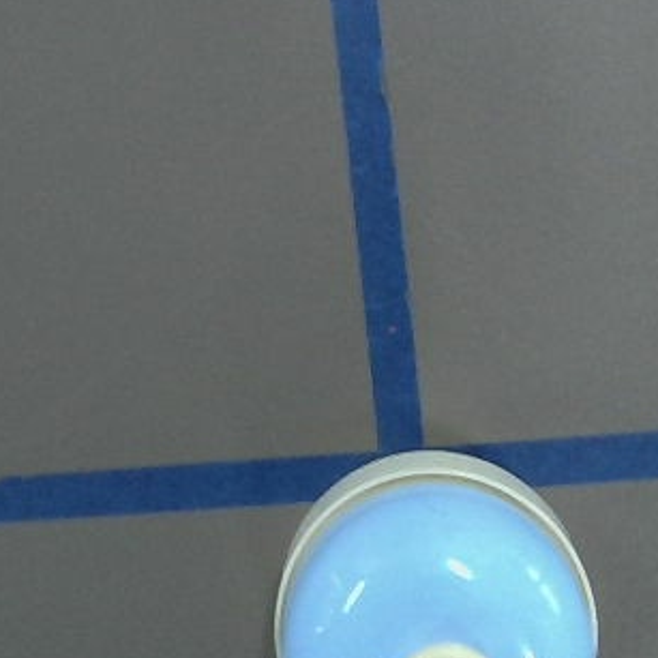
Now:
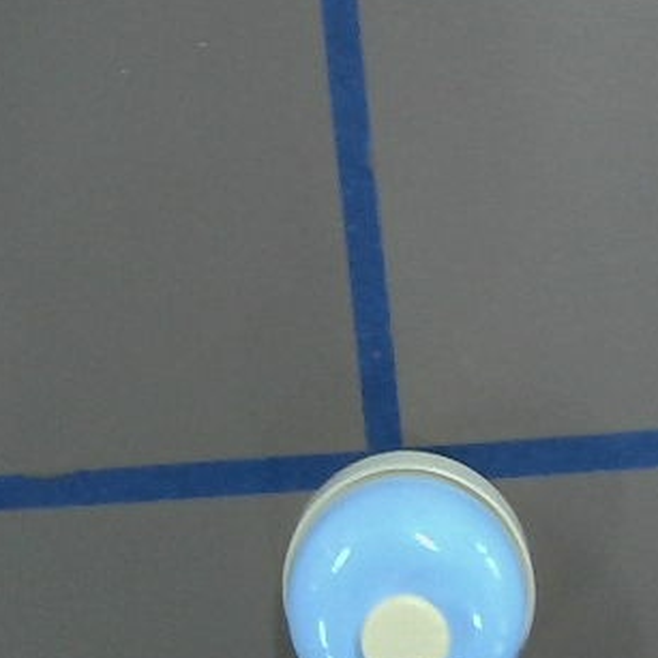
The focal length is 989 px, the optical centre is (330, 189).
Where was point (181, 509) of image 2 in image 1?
[139, 526]
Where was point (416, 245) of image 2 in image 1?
[442, 192]
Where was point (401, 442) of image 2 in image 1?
[422, 440]
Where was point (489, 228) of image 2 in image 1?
[534, 171]
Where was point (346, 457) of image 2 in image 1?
[352, 459]
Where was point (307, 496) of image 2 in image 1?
[304, 508]
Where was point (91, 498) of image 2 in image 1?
[23, 512]
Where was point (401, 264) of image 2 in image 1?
[423, 216]
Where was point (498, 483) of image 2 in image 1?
[544, 490]
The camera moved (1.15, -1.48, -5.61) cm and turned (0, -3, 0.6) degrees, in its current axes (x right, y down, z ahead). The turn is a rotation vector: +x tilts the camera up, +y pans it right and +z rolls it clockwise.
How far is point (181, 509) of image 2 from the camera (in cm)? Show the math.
In image 1: (139, 526)
Lens distortion: small
Without the rotation = (139, 526) rotated by (0, 3, -0.6) degrees = (196, 525)
Disparity in y = 525 − 509 = 16 px
Pixels from centre = 525 − 189 = 336 px
Depth = (focal length × move down − pixels from centre × move ahead) / disparity = (989 × (-1.48) − 336 × (-5.61)) / 16 = (-1463.72 − (-1884.96)) / 16 = 421.24 / 16 = 26.3 cm
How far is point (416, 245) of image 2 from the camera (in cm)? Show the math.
In image 1: (442, 192)
Lens distortion: small
Without the rotation = (442, 192) rotated by (0, 3, -0.6) degrees = (495, 191)
Disparity in x = 495 − 416 = 79 px
Pixels from centre = 495 − 330 = 165 px
Depth = (focal length × move right − pixels from centre × move ahead) / disparity = (989 × 1.15 − 165 × (-5.61)) / 79 = (1137.35 − (-925.65)) / 79 = 2063 / 79 = 26.1 cm
